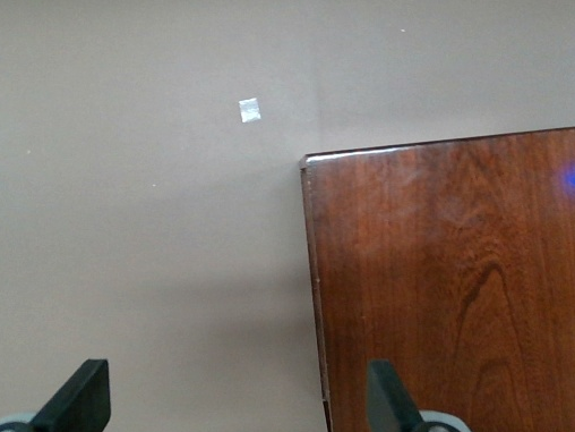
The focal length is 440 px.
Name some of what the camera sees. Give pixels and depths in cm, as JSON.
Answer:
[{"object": "small white scrap", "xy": [249, 110], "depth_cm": 58.8}]

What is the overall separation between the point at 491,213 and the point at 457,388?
0.532 feet

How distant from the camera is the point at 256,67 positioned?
0.582m

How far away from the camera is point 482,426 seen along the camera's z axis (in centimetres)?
41.6

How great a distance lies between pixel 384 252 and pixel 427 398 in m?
0.142

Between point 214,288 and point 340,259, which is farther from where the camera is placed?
point 214,288

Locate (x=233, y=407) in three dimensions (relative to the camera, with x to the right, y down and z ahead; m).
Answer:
(-0.077, 0.272, 0.626)

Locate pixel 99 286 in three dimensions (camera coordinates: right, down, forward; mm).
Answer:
(-266, 99, 608)

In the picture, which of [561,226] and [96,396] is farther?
[561,226]

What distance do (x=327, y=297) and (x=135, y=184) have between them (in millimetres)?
335

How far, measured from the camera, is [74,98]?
582 mm

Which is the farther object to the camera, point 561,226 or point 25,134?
point 25,134

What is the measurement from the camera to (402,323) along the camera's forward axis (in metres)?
0.405

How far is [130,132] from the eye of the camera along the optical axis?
0.588 meters

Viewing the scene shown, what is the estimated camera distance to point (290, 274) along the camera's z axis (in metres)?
0.610

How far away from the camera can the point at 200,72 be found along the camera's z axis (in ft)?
1.908

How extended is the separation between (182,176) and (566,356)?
1.552 feet

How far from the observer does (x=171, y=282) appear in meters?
0.609
